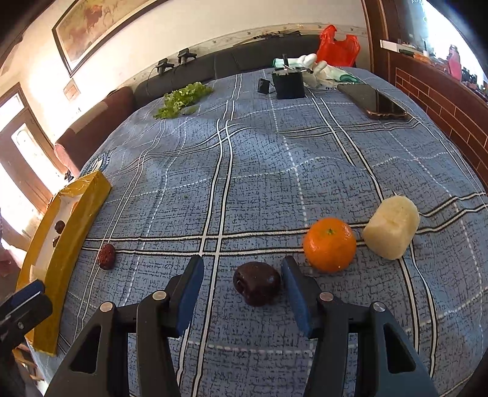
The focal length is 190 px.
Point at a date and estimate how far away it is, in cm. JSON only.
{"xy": [107, 256], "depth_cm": 16.0}
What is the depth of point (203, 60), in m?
1.093
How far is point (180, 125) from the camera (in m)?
0.302
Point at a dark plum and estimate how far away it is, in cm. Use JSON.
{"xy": [257, 287], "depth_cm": 10.2}
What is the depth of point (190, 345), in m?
0.103
